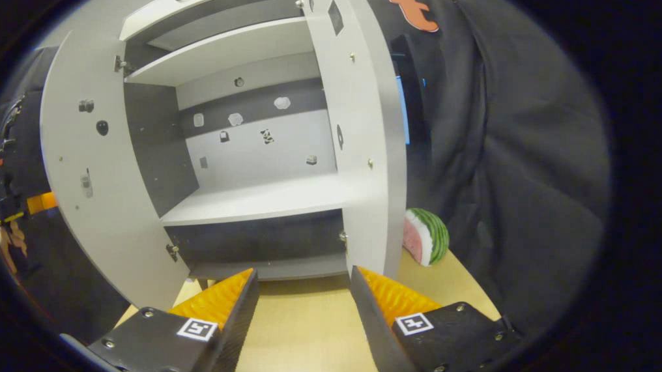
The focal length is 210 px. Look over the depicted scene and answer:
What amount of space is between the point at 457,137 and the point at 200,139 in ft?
1.82

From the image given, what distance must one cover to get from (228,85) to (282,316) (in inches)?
18.15

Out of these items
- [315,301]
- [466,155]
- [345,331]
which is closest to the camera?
[345,331]

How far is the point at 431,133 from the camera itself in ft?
1.34

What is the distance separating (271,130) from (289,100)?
0.234 feet

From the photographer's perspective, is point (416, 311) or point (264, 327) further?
point (264, 327)

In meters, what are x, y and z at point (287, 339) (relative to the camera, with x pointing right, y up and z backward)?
(-0.052, -0.255, -0.216)

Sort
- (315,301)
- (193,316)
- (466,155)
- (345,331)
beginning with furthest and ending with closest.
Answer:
(466,155) → (315,301) → (345,331) → (193,316)

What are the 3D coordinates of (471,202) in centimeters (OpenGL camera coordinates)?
(40.8, -5.1, -49.3)

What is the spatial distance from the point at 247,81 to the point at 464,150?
0.50 m

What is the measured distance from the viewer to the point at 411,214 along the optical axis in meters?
0.39

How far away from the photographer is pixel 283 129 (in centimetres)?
34.9

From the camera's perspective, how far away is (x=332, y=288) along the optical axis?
0.32 metres

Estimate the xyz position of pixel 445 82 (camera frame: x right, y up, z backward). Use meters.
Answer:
(0.265, 0.254, -0.352)

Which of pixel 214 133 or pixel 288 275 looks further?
pixel 214 133

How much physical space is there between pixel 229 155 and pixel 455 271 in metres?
0.48

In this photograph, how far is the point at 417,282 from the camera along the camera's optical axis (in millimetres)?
290

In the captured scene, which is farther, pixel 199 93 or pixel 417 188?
pixel 417 188

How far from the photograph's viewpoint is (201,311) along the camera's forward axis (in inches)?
2.67

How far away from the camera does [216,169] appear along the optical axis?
1.193 feet

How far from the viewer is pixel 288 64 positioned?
295 millimetres

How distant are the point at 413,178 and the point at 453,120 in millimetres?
186

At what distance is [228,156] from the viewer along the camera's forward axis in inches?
14.03
